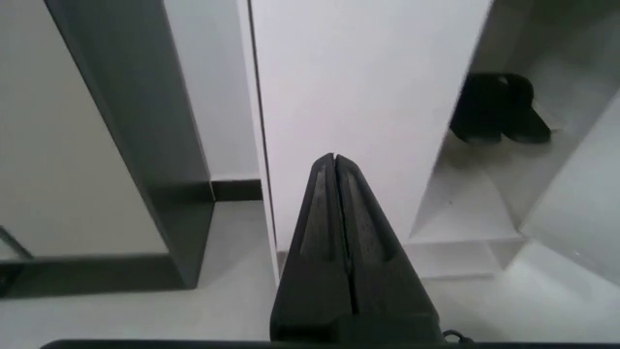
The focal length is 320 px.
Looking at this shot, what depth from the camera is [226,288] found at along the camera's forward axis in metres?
0.63

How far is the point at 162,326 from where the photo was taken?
1.889 feet

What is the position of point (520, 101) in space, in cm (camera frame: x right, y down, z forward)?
(33.2, -12.2, 49.4)

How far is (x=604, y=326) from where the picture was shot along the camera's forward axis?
590 millimetres

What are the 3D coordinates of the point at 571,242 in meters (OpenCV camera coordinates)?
(0.426, 0.104, 0.511)

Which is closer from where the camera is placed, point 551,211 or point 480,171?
point 551,211

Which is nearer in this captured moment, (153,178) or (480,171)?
(153,178)

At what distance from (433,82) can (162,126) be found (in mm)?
404

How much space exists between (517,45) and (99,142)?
71.0 cm

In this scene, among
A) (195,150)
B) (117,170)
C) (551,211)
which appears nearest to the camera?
(117,170)

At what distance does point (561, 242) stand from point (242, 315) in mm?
570

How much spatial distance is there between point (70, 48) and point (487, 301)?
0.76 meters

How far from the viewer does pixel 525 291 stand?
0.63 m

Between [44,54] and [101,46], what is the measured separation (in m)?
0.06

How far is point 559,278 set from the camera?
0.65 m

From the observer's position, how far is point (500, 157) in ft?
2.09

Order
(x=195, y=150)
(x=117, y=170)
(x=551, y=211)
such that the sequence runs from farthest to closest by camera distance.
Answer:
(x=195, y=150) > (x=551, y=211) > (x=117, y=170)

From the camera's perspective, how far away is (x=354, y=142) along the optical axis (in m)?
0.41

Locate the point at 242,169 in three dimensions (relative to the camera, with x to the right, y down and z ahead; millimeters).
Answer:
(-160, -23, 759)

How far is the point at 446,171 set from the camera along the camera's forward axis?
68.2 cm

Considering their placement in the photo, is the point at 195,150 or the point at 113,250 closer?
the point at 113,250

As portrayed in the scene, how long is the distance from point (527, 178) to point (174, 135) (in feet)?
2.06

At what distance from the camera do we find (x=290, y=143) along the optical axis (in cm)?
40.0
